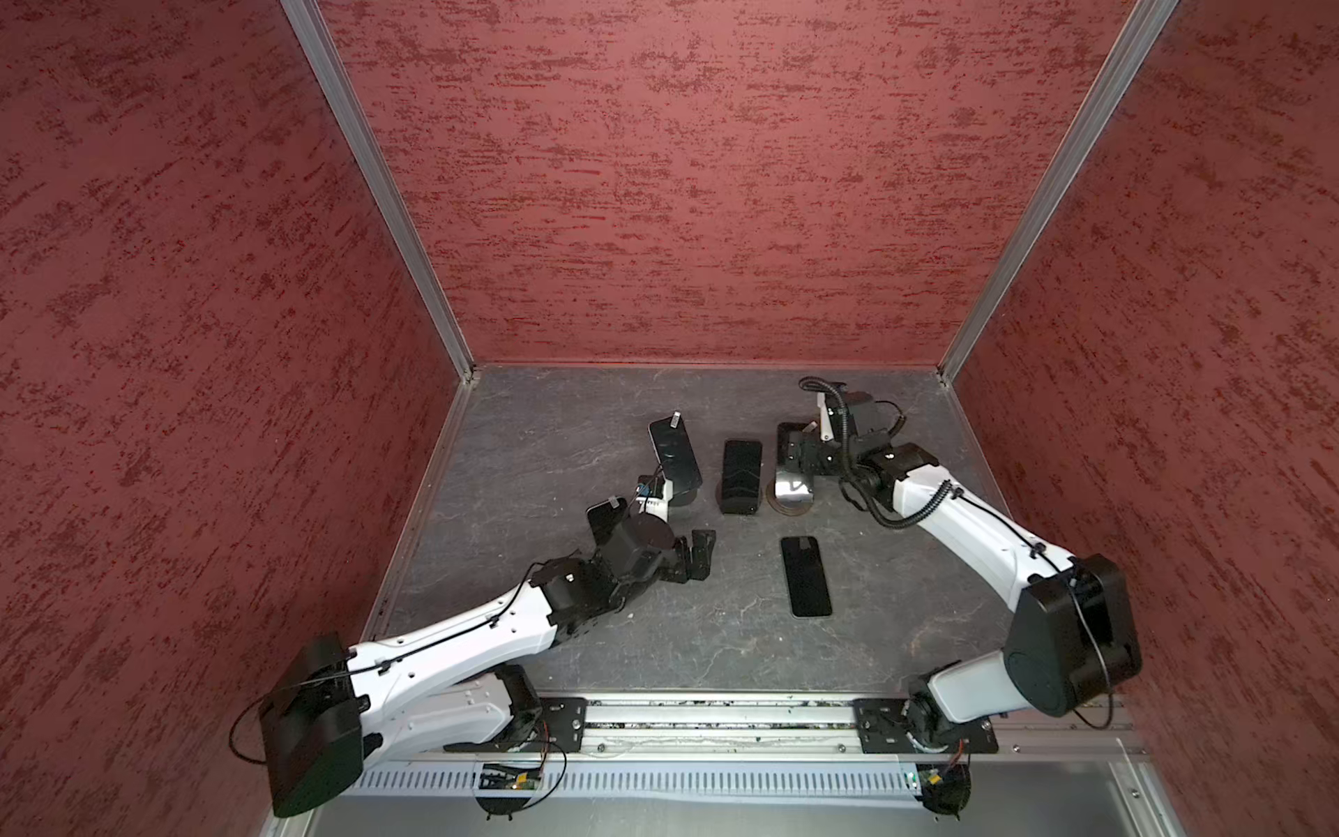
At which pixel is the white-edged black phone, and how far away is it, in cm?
(809, 591), 88.5 cm
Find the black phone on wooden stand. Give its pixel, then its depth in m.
(741, 459), 0.951 m
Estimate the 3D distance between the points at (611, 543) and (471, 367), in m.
0.84
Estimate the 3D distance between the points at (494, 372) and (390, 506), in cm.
39.4
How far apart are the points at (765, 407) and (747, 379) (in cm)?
9.1
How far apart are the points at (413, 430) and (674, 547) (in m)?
0.67
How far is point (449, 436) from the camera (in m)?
1.16
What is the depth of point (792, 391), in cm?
119.8
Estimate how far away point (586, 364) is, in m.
1.26
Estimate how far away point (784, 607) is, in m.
0.87
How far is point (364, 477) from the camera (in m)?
0.89
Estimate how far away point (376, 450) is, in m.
0.92
